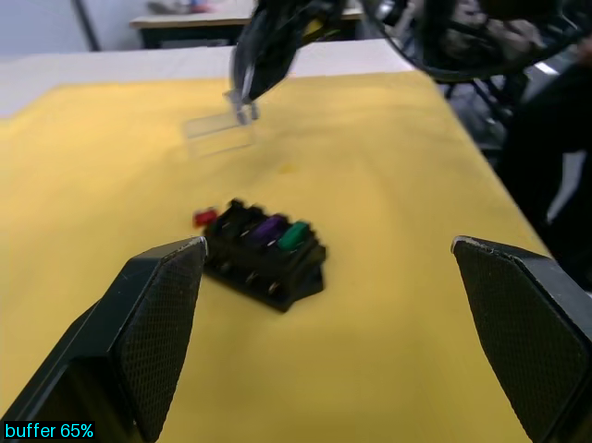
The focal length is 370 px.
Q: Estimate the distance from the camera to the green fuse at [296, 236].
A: ~179 millimeters.
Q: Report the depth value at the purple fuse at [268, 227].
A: ~189 millimeters.
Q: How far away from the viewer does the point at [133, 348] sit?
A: ~61 millimeters.
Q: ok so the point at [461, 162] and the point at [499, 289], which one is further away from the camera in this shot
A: The point at [461, 162].
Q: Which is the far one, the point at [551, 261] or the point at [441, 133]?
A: The point at [441, 133].
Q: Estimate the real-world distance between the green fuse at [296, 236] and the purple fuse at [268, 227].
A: ~17 millimeters.
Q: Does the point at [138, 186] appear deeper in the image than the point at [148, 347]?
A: Yes.
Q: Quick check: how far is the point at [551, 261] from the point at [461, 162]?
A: ~232 millimeters.
